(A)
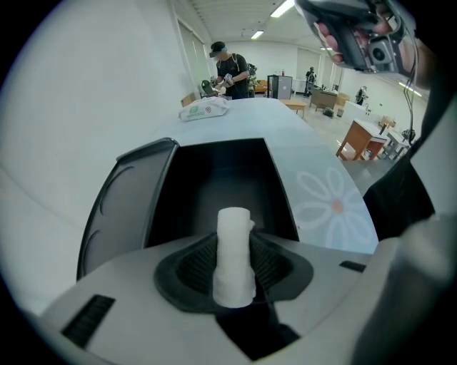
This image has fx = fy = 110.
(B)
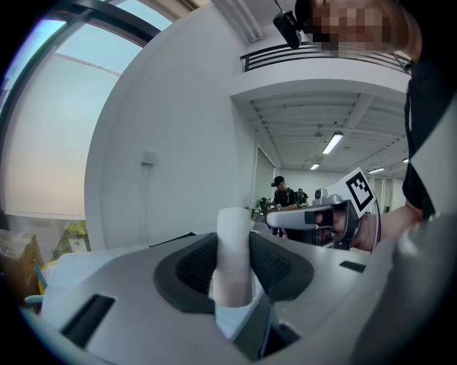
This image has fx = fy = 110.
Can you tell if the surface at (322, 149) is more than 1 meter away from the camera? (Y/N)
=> Y.
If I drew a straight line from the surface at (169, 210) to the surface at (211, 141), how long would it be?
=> 0.822 meters.
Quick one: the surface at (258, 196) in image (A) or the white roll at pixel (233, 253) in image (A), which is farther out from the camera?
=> The surface at (258, 196) in image (A).
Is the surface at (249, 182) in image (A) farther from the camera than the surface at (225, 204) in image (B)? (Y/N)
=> N.
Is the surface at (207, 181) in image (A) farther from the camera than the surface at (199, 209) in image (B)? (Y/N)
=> N.
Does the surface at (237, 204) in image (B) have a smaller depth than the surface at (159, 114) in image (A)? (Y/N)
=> N.
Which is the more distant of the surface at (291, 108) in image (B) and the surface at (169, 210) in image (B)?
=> The surface at (291, 108) in image (B).
